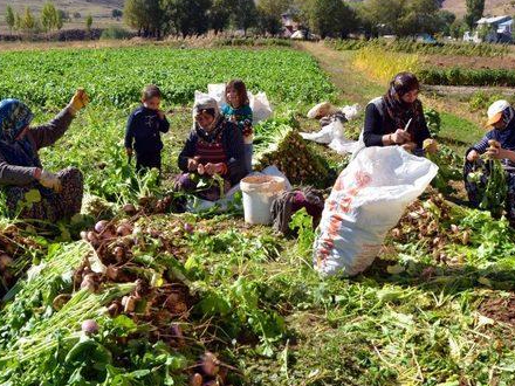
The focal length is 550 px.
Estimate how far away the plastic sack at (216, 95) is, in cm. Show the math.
Edges: (219, 83), (219, 107)
Real size ≈ 35.9 cm
Size in the image = 107 - 83 = 24 px
Depth = focal length · real size / size in the image = 550 · 35.9 / 24 = 822.7 cm
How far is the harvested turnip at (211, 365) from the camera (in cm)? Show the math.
Edges: (210, 352), (210, 376)
Real size ≈ 12.9 cm
Size in the image = 376 - 352 = 24 px
Depth = focal length · real size / size in the image = 550 · 12.9 / 24 = 295.6 cm
